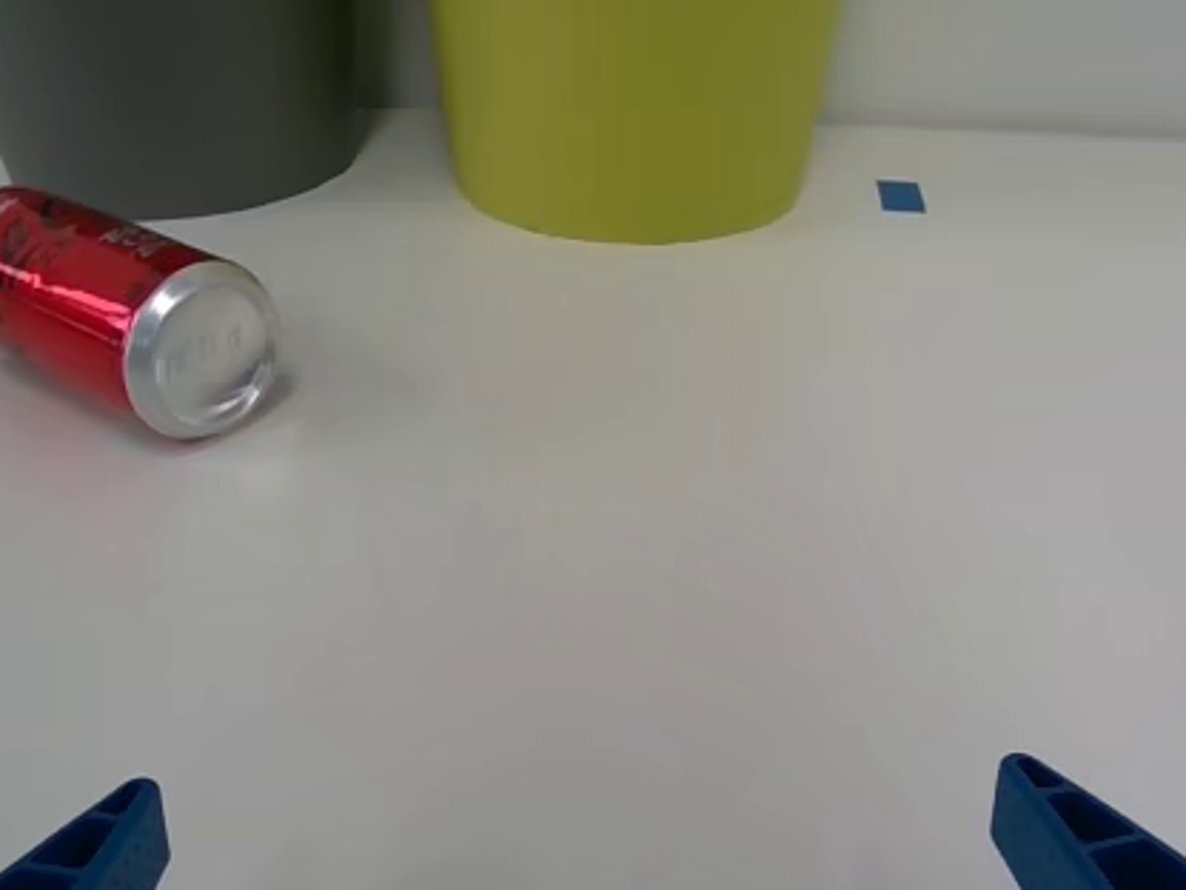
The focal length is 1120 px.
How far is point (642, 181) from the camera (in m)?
0.43
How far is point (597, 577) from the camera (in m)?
0.28
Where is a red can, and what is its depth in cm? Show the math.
Position in the image: (106, 312)
Endpoints: (70, 392), (147, 230)
Apparent size = sqrt((147 - 70)^2 + (392 - 230)^2) = 179 px
True size ≈ 5.3 cm
Distance = focal length * true size / apparent size = 1120 * 5.3 / 179 = 33.2 cm
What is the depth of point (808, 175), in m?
0.52
